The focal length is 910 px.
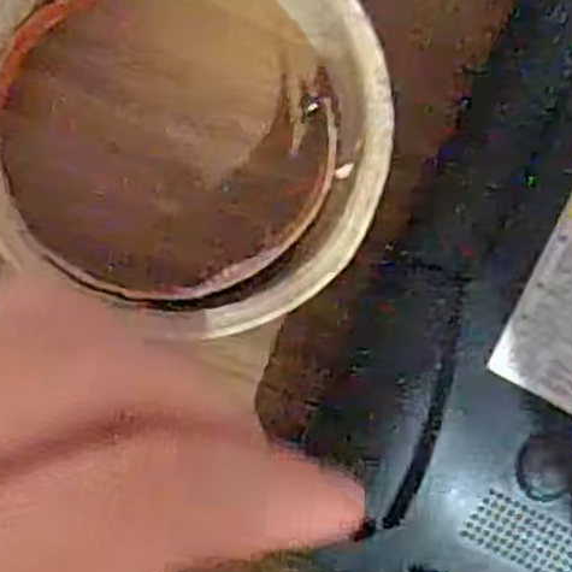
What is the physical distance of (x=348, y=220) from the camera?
0.19m

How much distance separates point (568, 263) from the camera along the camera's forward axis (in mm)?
184

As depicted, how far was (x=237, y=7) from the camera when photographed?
0.673 ft

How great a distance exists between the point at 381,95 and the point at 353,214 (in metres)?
0.03

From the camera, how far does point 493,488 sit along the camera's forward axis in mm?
182

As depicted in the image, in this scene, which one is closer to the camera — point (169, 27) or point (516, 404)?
point (516, 404)

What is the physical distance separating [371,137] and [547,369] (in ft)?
0.19

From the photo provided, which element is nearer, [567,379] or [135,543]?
[135,543]

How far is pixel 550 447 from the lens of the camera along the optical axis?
0.601 ft

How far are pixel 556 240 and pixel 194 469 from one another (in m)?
0.10

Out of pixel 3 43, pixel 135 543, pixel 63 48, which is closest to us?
pixel 135 543

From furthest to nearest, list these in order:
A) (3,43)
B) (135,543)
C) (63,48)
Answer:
(63,48)
(3,43)
(135,543)

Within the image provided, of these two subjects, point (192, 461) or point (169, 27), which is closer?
point (192, 461)

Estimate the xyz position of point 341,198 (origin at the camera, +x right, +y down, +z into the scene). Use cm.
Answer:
(1.1, -1.8, 18.9)

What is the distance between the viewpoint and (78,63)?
0.20 meters

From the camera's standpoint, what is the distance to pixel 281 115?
0.21 meters

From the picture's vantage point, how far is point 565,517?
0.610ft

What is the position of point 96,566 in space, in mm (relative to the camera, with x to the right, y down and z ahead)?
(-22, 33, 104)

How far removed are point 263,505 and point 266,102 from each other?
0.11 meters

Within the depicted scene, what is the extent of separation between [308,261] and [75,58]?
0.222 ft

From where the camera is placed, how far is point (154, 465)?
0.361 feet

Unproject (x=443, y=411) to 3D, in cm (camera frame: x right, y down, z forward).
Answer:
(3.1, 2.4, 17.8)

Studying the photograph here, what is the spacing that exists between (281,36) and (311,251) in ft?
0.17
